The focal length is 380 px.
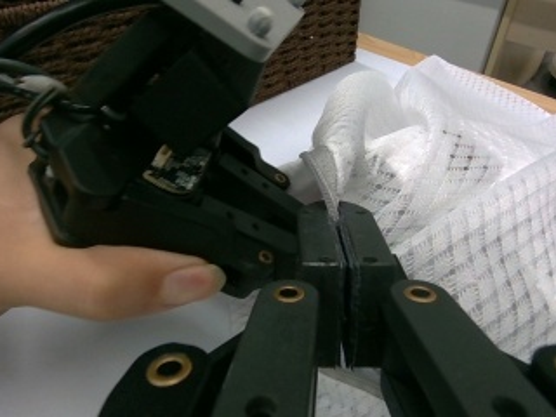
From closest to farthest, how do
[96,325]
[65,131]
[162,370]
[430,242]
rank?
[162,370] < [65,131] < [430,242] < [96,325]

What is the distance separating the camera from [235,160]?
0.152 meters

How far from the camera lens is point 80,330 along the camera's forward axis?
205 mm

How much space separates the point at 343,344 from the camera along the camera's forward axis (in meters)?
0.102

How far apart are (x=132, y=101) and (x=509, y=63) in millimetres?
1618

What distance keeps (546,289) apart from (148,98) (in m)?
0.162

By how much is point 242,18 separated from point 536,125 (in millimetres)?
331

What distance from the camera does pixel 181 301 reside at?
0.106m

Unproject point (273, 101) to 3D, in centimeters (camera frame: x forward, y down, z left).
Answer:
(37.6, -10.6, 0.4)

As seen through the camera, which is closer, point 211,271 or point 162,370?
point 162,370

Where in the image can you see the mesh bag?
(471, 198)

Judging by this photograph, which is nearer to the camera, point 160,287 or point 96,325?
point 160,287

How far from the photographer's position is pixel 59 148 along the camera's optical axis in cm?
8.7

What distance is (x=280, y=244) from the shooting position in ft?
0.405

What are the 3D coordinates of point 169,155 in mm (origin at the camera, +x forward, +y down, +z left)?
(98, -14, 28)

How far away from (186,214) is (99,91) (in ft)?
0.110

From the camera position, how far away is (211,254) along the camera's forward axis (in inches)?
4.21

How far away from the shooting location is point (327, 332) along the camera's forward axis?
97 mm
